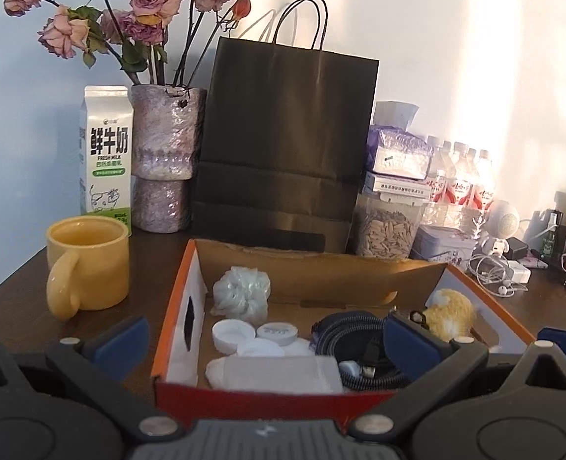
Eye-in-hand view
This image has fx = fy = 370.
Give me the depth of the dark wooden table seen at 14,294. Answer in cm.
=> Approx. 34.0 cm
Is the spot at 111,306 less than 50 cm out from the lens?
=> Yep
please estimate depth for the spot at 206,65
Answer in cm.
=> Approx. 57.8 cm
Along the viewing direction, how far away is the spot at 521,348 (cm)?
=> Approx. 29.1 cm
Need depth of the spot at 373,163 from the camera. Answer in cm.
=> Approx. 54.2 cm
